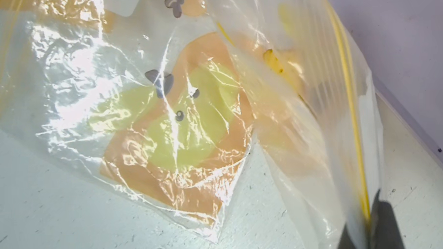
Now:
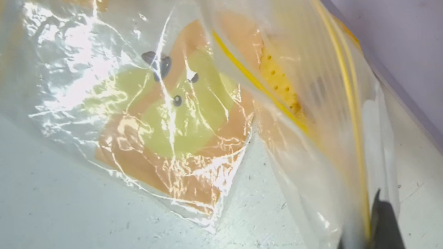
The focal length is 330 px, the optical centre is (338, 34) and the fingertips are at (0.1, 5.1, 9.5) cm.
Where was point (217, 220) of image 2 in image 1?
[219, 230]
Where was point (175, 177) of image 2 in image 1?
[178, 189]
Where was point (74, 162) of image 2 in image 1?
[79, 178]
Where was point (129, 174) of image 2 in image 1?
[133, 188]
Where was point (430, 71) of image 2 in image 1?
[420, 79]
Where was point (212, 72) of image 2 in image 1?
[212, 87]
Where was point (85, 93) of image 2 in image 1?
[90, 111]
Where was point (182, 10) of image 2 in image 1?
[183, 29]
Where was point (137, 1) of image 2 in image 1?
[141, 23]
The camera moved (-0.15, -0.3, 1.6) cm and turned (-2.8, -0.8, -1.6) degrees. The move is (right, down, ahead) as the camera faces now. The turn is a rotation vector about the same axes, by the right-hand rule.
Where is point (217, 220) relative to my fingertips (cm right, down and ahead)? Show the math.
In image 1: (219, 230)
Lens distortion: small, but non-square pixels can throw off triangulation
Depth by eye: about 22.6 cm
Right of the camera: about -8.3 cm
Down from the camera: about 12.0 cm
From the fingertips = (right, down, depth) - fingertips = (-8.3, 12.0, 22.6) - (0.1, 5.1, 9.5) = (-8.4, 6.9, 13.1) cm
Is that point where the fingertips would close? no
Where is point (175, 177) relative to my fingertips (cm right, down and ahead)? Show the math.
In image 1: (178, 189)
Lens distortion: small, but non-square pixels can throw off triangulation
Depth by eye: about 23.2 cm
Right of the camera: about -11.5 cm
Down from the camera: about 9.4 cm
From the fingertips = (right, down, depth) - fingertips = (-11.5, 9.4, 23.2) - (0.1, 5.1, 9.5) = (-11.6, 4.3, 13.7) cm
Is that point where the fingertips would close? no
